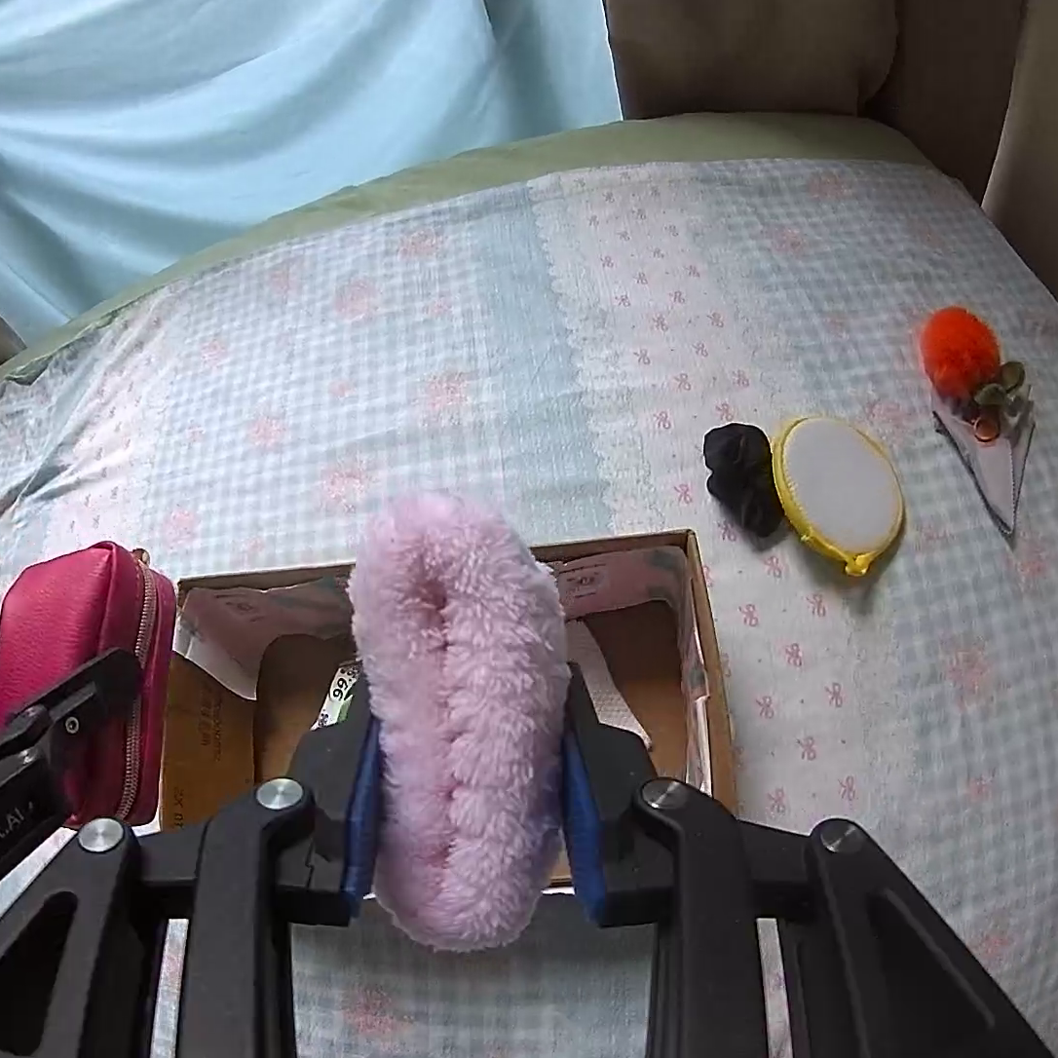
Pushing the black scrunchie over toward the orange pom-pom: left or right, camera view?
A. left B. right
B. right
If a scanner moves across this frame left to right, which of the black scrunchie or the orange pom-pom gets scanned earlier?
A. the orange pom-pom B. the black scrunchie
B. the black scrunchie
